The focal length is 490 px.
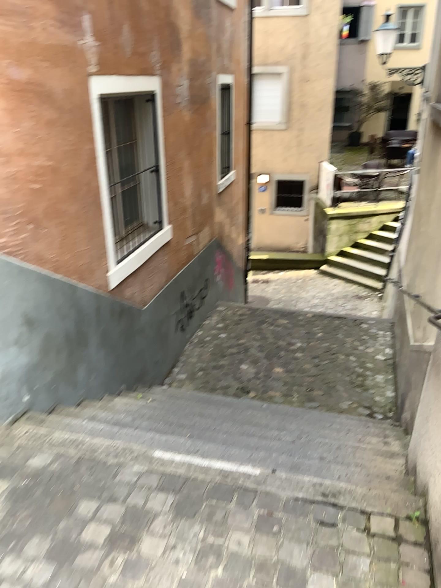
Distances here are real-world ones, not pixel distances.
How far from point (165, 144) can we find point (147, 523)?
3.67 metres

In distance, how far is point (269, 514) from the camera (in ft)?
6.24

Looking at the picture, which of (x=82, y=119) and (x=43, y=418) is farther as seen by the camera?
(x=82, y=119)

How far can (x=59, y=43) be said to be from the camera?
9.38ft

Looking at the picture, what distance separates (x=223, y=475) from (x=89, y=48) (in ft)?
8.97

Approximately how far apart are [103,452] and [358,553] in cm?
119

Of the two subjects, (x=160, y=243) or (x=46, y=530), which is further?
(x=160, y=243)

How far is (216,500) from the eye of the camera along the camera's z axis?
197cm

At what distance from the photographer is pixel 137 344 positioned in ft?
14.8

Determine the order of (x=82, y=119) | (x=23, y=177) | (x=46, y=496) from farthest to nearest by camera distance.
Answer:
(x=82, y=119), (x=23, y=177), (x=46, y=496)

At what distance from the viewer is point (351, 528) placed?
185cm

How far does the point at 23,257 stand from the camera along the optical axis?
268 cm

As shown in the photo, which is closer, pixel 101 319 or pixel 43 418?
pixel 43 418

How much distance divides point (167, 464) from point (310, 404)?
2685 mm

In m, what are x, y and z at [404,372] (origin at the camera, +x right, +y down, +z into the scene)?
(1.56, 0.71, 4.13)

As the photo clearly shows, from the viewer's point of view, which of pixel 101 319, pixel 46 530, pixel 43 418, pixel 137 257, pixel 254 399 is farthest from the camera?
pixel 254 399

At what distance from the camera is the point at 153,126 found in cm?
448

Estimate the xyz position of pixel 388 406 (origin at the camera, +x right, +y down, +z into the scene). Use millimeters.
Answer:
(1544, 1090, 4492)

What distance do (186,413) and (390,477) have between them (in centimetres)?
166

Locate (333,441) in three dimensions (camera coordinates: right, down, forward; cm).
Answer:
(73, 99, 317)

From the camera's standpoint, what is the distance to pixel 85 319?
11.3 ft

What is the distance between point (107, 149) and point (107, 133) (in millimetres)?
114

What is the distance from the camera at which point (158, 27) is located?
4.34 metres
